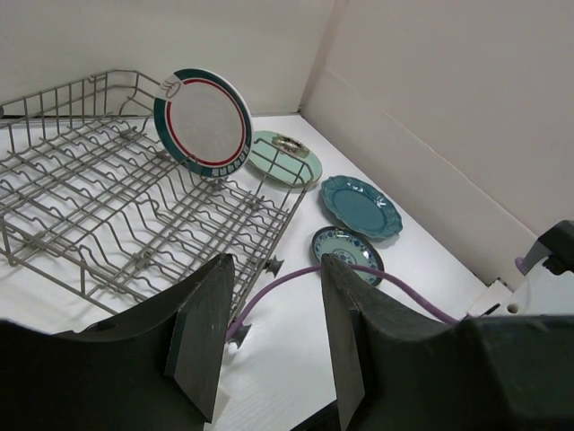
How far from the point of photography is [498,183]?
77.8 cm

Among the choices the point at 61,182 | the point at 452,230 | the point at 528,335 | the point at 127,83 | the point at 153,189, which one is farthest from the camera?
the point at 452,230

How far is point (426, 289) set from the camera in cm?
70.9

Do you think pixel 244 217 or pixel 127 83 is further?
pixel 127 83

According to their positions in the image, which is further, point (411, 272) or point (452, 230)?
point (452, 230)

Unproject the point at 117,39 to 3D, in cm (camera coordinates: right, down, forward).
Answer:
(-31.3, -33.1, 63.3)

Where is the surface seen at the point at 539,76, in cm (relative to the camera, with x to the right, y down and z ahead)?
(48.9, -28.1, 67.9)

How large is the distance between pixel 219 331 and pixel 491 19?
0.86m

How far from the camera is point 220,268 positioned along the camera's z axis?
4.79 inches

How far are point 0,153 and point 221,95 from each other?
0.35m

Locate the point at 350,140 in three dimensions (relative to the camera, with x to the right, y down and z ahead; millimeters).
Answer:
(177, -232, 1019)

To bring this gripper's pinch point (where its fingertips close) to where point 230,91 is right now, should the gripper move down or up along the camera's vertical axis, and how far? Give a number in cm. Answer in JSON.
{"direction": "up", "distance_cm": 22.8}

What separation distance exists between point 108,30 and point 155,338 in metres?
0.72

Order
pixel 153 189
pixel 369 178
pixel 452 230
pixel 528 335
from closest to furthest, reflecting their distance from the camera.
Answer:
pixel 528 335 → pixel 153 189 → pixel 452 230 → pixel 369 178

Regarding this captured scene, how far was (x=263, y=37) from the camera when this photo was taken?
2.746 ft

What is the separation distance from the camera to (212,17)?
0.72 metres

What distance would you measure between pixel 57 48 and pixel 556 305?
75.7 cm

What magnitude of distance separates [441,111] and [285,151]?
1.251 feet

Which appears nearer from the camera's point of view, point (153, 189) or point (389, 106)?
point (153, 189)

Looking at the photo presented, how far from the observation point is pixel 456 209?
853 mm

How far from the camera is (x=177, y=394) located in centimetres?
7.7

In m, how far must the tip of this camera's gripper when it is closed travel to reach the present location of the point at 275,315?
0.40

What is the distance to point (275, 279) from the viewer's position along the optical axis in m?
0.58

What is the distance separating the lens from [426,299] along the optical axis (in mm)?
688

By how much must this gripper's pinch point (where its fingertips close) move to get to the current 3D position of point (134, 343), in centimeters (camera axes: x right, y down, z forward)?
(-2.0, 0.4, -9.2)

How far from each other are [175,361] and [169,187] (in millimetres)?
594

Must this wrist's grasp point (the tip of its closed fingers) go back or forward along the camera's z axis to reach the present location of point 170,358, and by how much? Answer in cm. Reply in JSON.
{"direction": "back", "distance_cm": 7.7}
